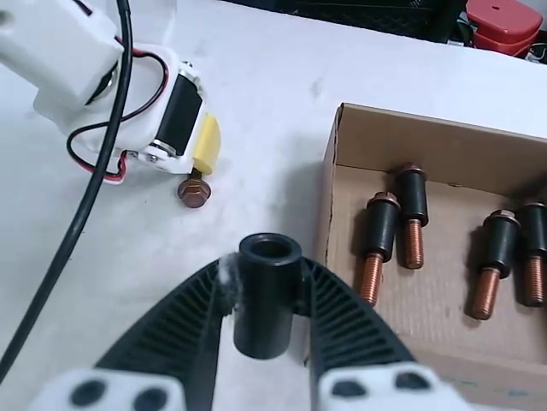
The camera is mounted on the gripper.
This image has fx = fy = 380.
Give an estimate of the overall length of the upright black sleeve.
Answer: About 41 mm.
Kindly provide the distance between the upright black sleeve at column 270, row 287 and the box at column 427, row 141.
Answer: About 174 mm.
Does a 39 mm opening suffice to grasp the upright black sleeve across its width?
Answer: Yes.
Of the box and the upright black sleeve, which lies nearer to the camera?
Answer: The upright black sleeve.
